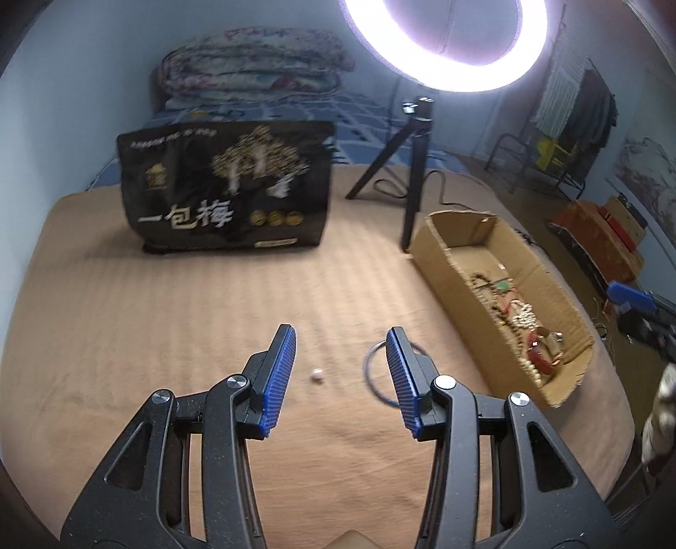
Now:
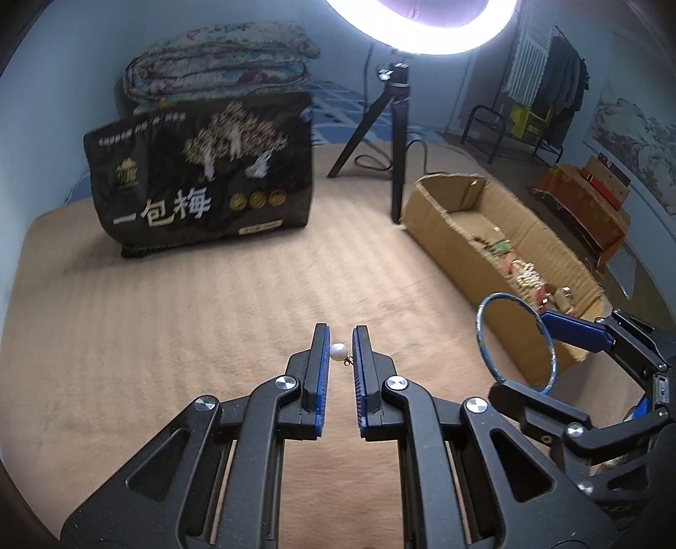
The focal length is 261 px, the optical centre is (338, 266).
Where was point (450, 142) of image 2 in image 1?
[471, 170]
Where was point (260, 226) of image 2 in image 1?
[276, 241]
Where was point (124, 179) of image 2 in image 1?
[153, 182]
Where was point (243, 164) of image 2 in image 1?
[266, 184]
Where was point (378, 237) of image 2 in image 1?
[384, 265]
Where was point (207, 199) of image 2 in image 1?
[229, 211]
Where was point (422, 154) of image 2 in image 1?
[439, 185]
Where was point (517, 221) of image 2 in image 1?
[521, 261]
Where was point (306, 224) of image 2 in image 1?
[318, 244]
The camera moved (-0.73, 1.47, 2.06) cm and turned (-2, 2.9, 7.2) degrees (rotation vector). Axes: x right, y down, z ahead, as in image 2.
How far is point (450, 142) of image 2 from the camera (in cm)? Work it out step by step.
Match in image 1: (471, 170)
Lens distortion: too large to triangulate
Estimated depth ≈ 167.6 cm
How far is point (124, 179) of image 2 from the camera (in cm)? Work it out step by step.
Match in image 1: (153, 182)
Lens distortion: too large to triangulate
Estimated depth ≈ 17.5 cm
